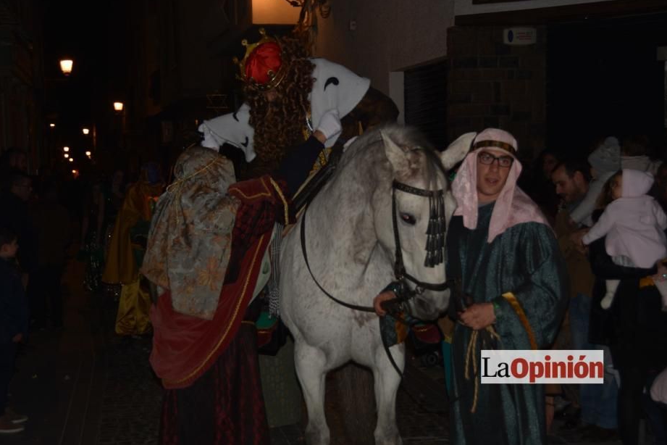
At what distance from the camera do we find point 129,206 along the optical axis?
1023 cm

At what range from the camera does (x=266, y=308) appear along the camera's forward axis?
5182 millimetres

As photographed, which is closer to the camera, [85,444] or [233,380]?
[233,380]

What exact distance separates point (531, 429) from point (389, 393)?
950 millimetres

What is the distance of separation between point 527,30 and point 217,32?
39.4 ft

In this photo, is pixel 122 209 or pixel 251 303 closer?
pixel 251 303

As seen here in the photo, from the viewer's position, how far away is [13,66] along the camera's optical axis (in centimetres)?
2000

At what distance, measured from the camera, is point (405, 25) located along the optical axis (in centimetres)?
1116

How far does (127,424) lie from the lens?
6708 millimetres

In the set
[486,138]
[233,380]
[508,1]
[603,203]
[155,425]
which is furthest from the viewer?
[508,1]

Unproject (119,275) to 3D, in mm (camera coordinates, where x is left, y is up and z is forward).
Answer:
(2627, -643, 10191)

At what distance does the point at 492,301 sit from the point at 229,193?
4.86 ft

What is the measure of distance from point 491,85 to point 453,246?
6.01m

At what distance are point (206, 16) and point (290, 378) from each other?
57.1 ft

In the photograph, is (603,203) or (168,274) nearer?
(168,274)

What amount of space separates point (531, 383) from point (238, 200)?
1.71 m

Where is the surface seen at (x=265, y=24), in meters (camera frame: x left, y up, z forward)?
(1.31, 3.82, 16.10)

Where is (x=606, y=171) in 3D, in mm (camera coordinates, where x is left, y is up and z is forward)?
(-2046, 383, 6272)

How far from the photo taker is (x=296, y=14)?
16072 mm

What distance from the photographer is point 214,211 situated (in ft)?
13.9

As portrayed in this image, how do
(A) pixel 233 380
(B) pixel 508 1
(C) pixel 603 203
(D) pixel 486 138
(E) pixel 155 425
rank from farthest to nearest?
(B) pixel 508 1 → (E) pixel 155 425 → (C) pixel 603 203 → (A) pixel 233 380 → (D) pixel 486 138

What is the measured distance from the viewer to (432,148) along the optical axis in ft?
13.1

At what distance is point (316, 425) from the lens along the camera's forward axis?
4.74m
